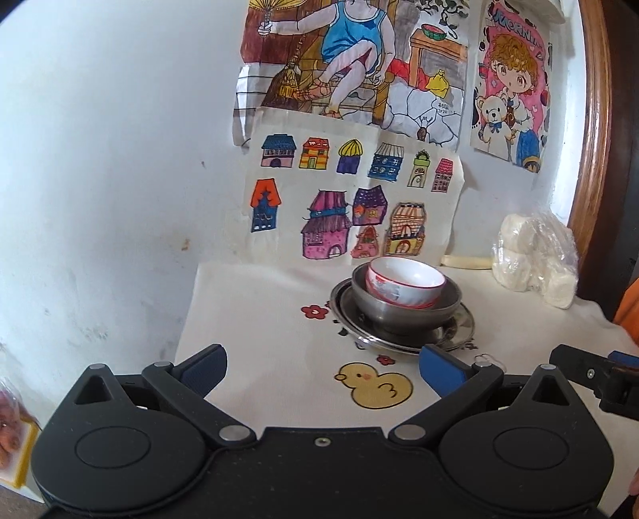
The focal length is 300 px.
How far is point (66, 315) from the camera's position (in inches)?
15.75

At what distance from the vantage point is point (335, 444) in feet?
0.185

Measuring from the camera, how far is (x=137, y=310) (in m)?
0.439

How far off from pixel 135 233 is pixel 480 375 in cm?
46.1

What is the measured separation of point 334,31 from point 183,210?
347 mm

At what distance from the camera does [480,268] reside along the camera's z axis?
546mm

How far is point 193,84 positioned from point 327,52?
0.639 feet

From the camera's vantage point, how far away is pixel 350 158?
425 mm

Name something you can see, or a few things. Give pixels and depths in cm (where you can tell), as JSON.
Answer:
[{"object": "grey metal bowl", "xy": [411, 313], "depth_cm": 27.7}, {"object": "cloth-covered table", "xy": [260, 311], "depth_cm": 34.4}, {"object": "orange-sleeved person", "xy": [630, 311]}]

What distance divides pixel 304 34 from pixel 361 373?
440 mm

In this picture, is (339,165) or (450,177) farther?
(450,177)

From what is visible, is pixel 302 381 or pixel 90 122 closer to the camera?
pixel 302 381

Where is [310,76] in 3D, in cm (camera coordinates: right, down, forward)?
(-1.7, -28.2, 35.7)

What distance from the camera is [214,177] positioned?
387 mm

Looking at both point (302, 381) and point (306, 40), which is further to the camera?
point (306, 40)

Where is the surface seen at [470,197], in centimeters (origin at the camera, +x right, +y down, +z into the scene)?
(28.5, -15.1, 51.4)

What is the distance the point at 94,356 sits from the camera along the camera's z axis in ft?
1.473

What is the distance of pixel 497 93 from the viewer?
1.412 ft
